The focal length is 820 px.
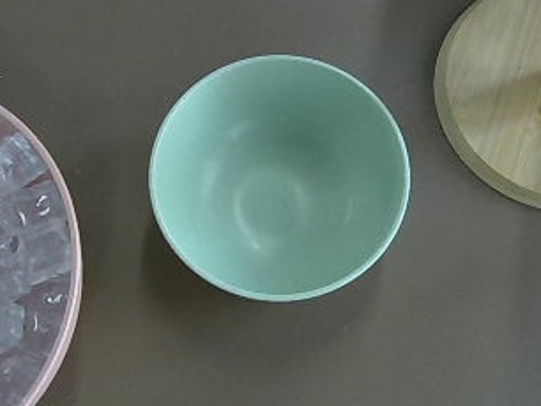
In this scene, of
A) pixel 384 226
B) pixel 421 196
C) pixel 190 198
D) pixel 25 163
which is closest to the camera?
pixel 25 163

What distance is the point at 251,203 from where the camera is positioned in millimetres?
463

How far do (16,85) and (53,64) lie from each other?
0.026 m

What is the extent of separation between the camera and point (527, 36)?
49.2 cm

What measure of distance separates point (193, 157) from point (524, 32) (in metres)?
0.215

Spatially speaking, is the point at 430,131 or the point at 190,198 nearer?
the point at 190,198

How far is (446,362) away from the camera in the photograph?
1.470 feet

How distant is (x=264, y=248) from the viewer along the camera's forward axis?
0.455 meters

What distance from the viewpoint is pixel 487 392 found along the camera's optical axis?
0.443m

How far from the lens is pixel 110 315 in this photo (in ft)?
1.504

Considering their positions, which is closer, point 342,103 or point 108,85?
point 342,103

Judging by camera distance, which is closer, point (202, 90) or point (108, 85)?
point (202, 90)

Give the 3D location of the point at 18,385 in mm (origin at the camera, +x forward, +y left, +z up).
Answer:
(371, 114, -83)

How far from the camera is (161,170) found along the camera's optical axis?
427 mm

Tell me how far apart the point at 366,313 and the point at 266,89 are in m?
0.137

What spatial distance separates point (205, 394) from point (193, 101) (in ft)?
0.521

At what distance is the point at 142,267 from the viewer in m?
0.466

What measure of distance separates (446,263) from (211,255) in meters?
0.135

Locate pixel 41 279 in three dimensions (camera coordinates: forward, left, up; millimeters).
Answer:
(387, 108, -36)

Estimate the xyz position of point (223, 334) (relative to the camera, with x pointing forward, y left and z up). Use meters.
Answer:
(0.454, 0.026, -0.073)

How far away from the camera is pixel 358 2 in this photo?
51.4cm

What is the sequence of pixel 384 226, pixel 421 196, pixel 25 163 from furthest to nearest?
pixel 421 196
pixel 384 226
pixel 25 163

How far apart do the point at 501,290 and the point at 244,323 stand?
14.5 cm
